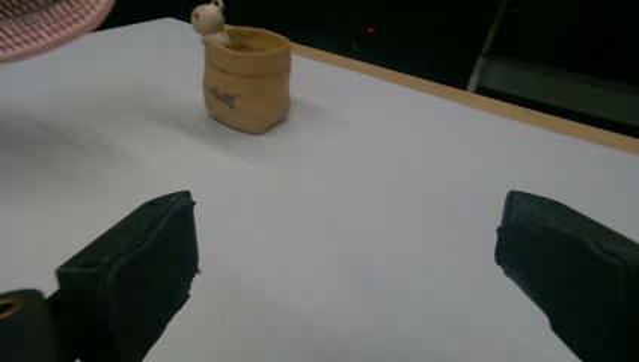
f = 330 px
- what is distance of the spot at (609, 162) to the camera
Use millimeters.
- ~317 millimeters
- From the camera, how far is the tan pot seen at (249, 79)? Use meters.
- ~0.275 meters
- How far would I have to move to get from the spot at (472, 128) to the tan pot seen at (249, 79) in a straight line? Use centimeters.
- ~23.5 centimeters
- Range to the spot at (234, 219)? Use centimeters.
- ~22.6 centimeters
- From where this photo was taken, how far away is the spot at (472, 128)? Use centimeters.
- ~34.7 centimeters
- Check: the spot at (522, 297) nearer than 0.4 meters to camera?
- yes
